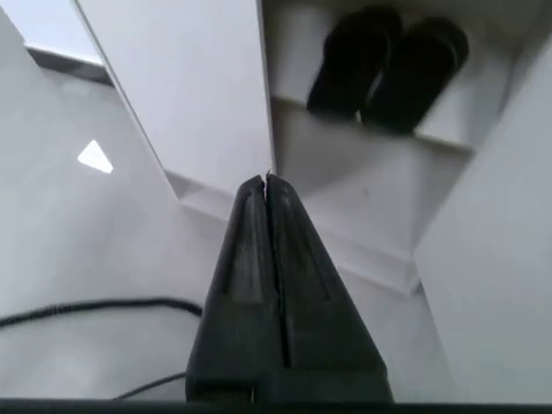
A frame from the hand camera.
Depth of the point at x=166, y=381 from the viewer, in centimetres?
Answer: 65.1 cm
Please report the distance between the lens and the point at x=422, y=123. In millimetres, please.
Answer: 454 mm
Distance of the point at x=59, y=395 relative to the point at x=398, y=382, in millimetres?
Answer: 589 mm
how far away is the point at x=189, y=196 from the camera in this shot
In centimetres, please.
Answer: 82.1 cm
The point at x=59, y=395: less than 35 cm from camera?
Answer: No
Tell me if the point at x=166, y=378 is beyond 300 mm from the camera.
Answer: Yes
